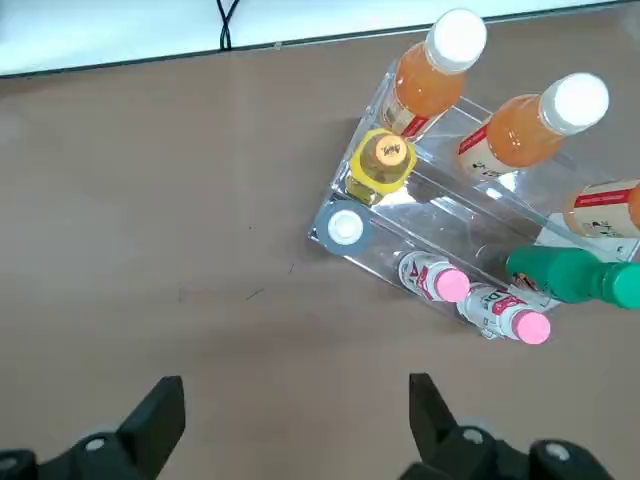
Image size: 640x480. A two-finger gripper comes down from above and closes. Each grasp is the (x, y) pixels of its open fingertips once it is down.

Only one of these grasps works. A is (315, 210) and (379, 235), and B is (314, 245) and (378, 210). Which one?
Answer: A

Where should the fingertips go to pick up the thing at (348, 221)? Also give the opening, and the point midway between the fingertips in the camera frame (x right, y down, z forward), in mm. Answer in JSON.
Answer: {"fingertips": [[326, 201], [362, 257]], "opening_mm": 80, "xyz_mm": [28, -15, 465]}

